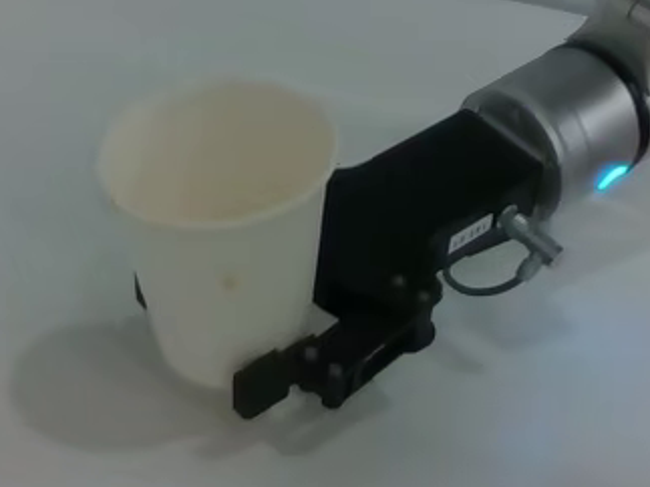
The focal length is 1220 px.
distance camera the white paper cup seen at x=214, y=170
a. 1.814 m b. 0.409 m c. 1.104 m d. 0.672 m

b

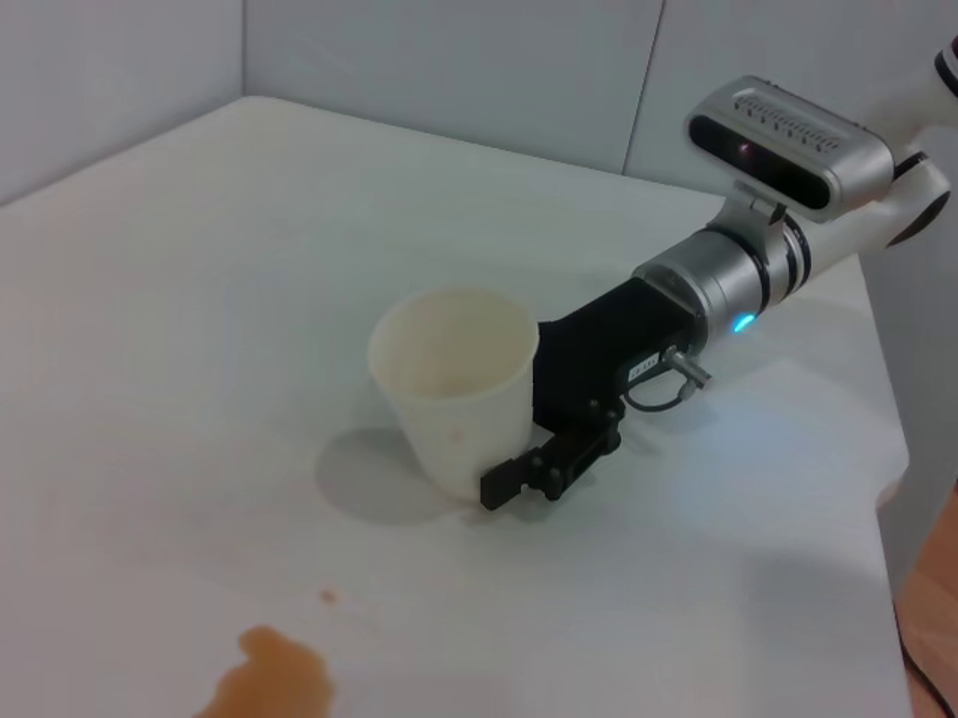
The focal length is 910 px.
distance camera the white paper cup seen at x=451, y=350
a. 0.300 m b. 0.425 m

b

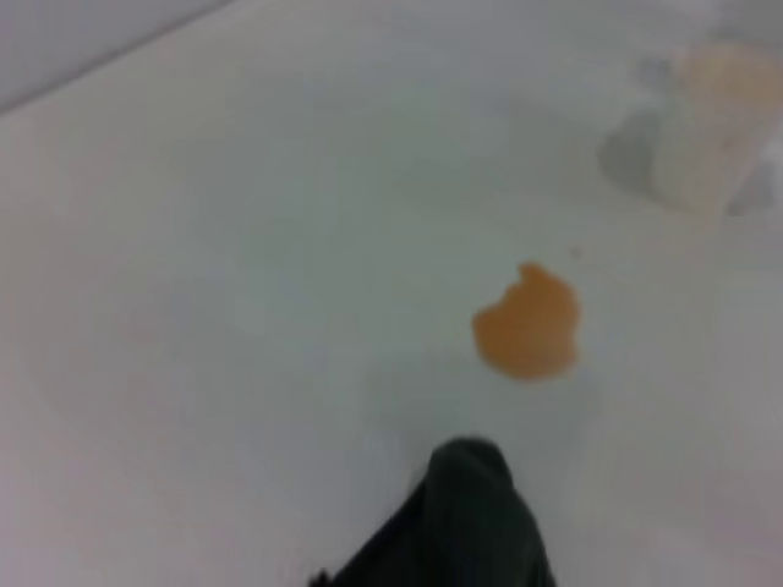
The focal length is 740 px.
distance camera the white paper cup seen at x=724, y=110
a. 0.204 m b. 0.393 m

b

